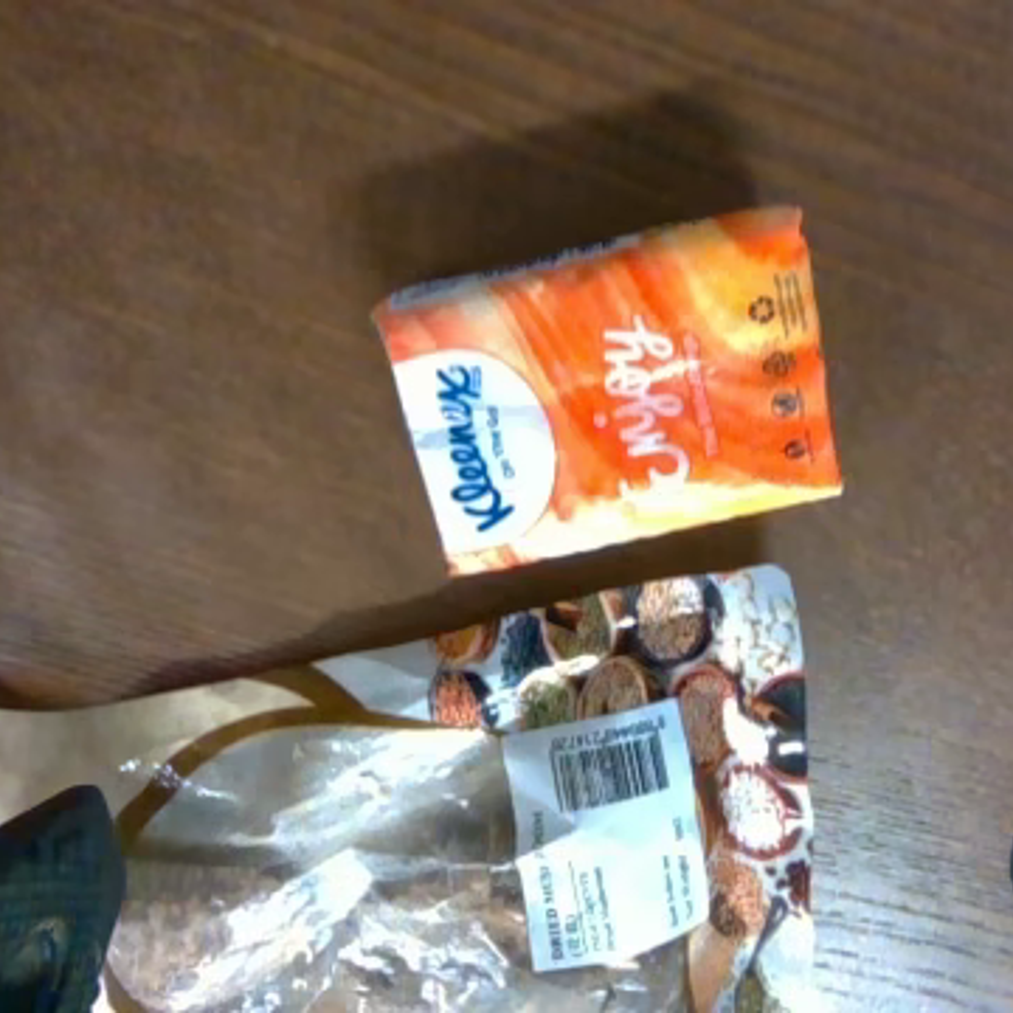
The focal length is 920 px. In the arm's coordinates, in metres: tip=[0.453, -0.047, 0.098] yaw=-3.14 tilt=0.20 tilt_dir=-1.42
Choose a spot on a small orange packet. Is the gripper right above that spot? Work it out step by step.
Small orange packet: at (612, 384)
Where the gripper would land: (583, 544)
Error right in the image: about 0.005 m
Error up in the image: about 0.037 m
Image right, in the arm's axes = (cos(yaw), sin(yaw)) = (cos(-3.14), sin(-3.14)) = (-1.000, -0.002)
Image up, in the arm's axes = (-sin(yaw), cos(yaw)) = (0.002, -1.000)
Move = error right * image right + error up * image up = 0.005 * (-1.000, -0.002) + 0.037 * (0.002, -1.000) = (-0.005, -0.037) m
New position = tip + move = (0.453, -0.047) + (-0.005, -0.037) = (0.448, -0.084) m
Distance to move = sqrt((-0.005)^2 + (-0.037)^2) = 0.037 m
Lined up (within 0.02 m)? 0.037 >= 0.02, so no
